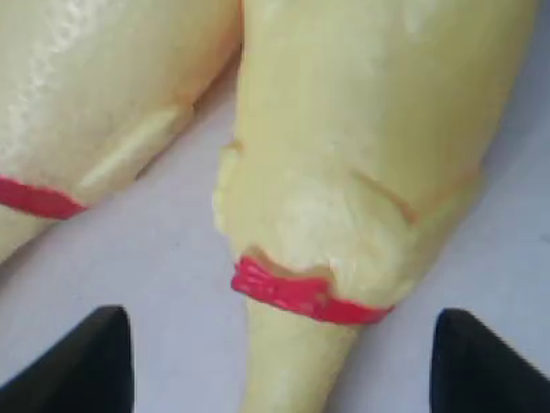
lens-to-pixel (196, 25) distance (centimeters) = 20.2
dist pixel (314, 189) to pixel (313, 143) (centimeters) = 1.3
pixel (44, 287) z-depth (centimeters) = 27.3
pixel (193, 14) distance from viewpoint (centimeters) = 20.0
distant one of pixel (546, 148), pixel (313, 143) = pixel (546, 148)
line length pixel (531, 16) to pixel (44, 287) (centimeters) = 20.6
